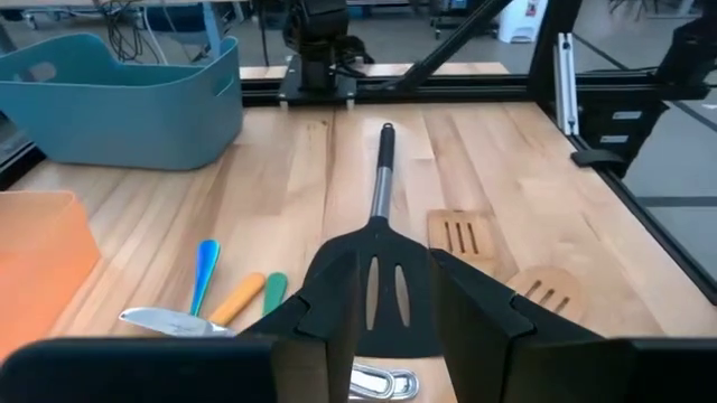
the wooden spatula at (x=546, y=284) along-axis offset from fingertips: 0.179 metres.
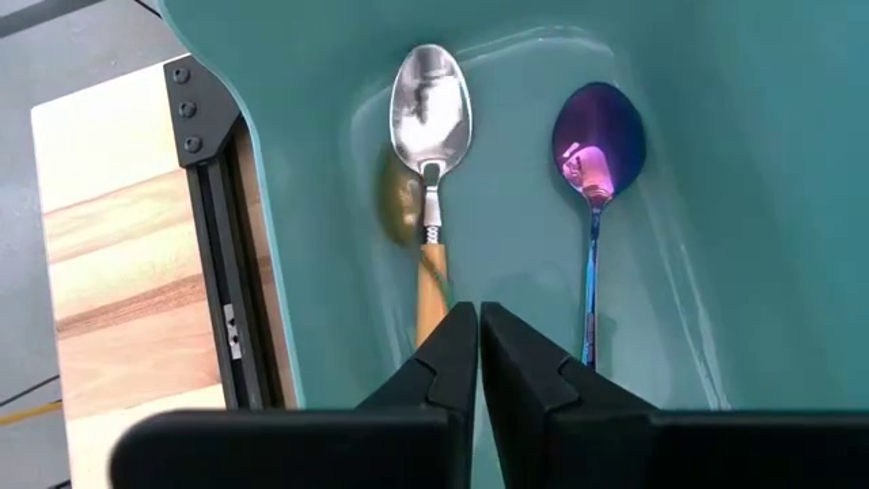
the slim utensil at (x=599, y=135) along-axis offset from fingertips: 0.115 metres.
